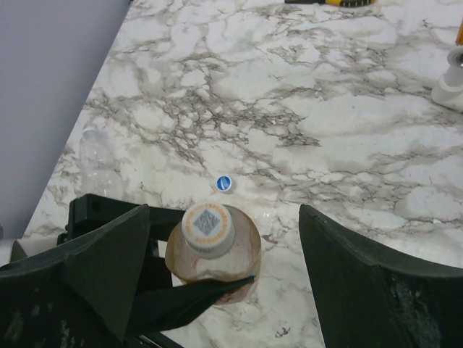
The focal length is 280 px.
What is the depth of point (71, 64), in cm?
66.1
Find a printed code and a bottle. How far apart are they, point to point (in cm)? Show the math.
Printed code: at (206, 221), depth ≈ 16.2 cm
Bottle: at (214, 244), depth ≈ 15.7 cm
Gap across the image ≈ 1.3 cm
Depth gap = 16.2 - 15.7 = 0.5 cm
Distance = √(gap across the image² + depth gap²) = √(1.3² + 0.5²) = 1.4 cm
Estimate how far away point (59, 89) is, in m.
0.650
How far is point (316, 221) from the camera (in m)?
0.116
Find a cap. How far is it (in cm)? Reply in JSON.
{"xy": [224, 184], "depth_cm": 48.1}
